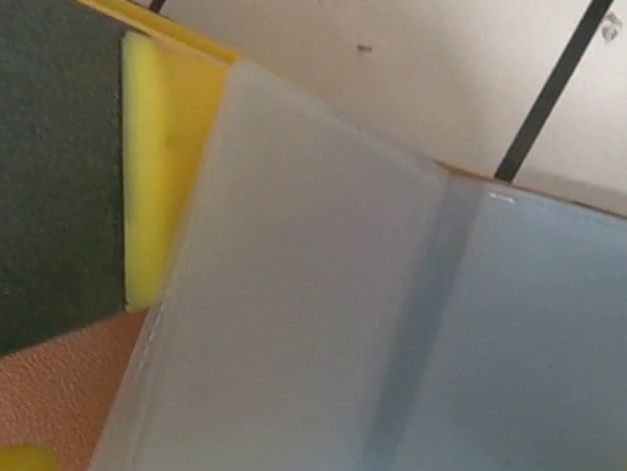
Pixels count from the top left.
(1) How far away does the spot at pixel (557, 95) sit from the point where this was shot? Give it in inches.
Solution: Close to 5.5 in.
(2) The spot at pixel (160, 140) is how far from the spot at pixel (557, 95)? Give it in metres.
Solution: About 0.089 m.
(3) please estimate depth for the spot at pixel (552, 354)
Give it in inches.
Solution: Depth: 4.8 in.
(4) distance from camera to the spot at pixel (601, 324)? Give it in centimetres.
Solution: Roughly 12.1 cm.
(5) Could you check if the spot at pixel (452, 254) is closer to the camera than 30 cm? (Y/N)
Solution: Y
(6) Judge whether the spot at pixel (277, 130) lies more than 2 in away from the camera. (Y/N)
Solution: Y
